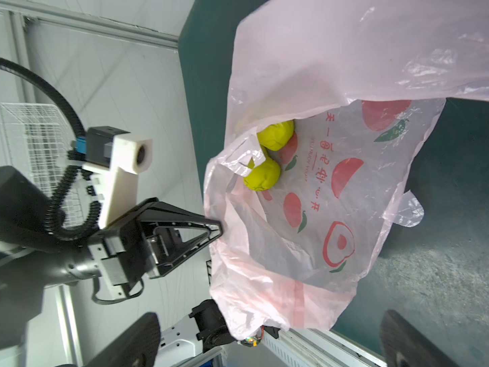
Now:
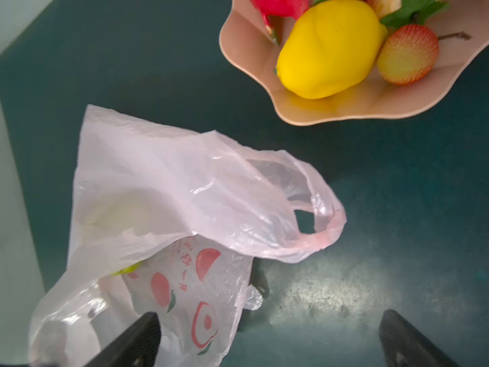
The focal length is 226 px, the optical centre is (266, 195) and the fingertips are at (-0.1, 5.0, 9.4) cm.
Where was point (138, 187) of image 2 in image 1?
[282, 80]
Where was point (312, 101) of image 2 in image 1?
out of view
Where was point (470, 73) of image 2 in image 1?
out of view
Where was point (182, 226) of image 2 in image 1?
[333, 95]
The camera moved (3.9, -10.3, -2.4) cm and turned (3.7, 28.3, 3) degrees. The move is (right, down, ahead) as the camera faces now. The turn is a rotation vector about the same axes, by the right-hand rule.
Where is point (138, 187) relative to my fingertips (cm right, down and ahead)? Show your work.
In image 1: (282, 80)
Lens distortion: small
Without the rotation = (282, 80) rotated by (-3.7, -28.3, -3) degrees = (159, 90)
Disparity in y = 90 − 187 = -97 px
Pixels from centre = 90 − 195 = -105 px
Depth = (focal length × move down − pixels from centre × move ahead) ÷ disparity = (226 × (-10.3) − (-105) × (-2.4)) ÷ (-97) = (-2327.8 − 252) ÷ (-97) = -2579.8 ÷ (-97) = 26.6 cm
Right of the camera = (x − centre x) × depth ÷ focal length = (138 − 266) × 26.6 ÷ 226 = -15.1 cm
Down from the camera = (y − centre y) × depth ÷ focal length = (187 − 195) × 26.6 ÷ 226 = -0.9 cm
From the fingertips = (right, down, depth) − fingertips = (-15.1, -0.9, 26.6) − (-0.1, 5.0, 9.4) = (-15.0, -5.9, 17.2) cm
Between the fingers? no
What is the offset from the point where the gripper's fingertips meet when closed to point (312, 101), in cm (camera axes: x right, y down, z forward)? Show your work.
In image 1: out of view, so can't triangulate
Depth by eye ≈ 20.9 cm
Right of the camera ≈ 4.3 cm
Down from the camera ≈ -8.1 cm
From the fingertips = (right, down, depth) − fingertips = (4.3, -8.1, 20.9) − (-0.1, 5.0, 9.4) = (4.4, -13.1, 11.5) cm
Between the fingers? no
